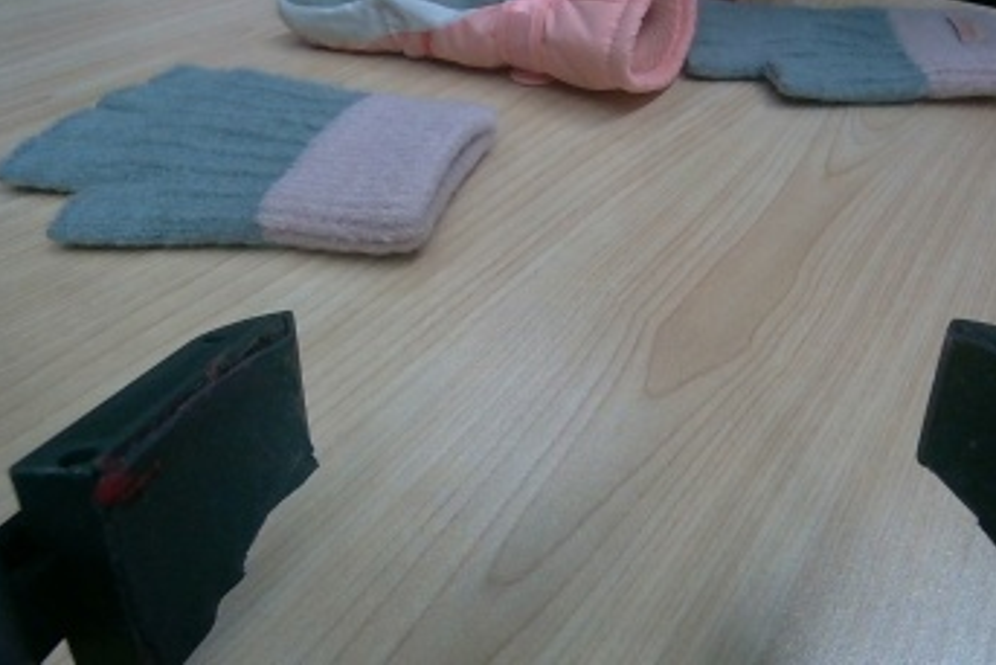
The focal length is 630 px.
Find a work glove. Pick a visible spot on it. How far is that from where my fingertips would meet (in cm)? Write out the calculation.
Where the fingertips would meet: at (611, 353), depth ≈ 11.2 cm
Work glove: at (588, 27), depth ≈ 23.9 cm
Forward = object depth - fingertip depth = 23.9 - 11.2 = 12.7 cm
Right of the fingertips ≈ 0.3 cm
Down from the fingertips ≈ -11.7 cm
Distance = √(forward² + right² + down²) = √(12.7² + 0.3² + (-11.7)²) = 17.3 cm
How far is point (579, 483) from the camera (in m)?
0.137
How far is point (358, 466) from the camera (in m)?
0.139
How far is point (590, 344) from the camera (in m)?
0.168
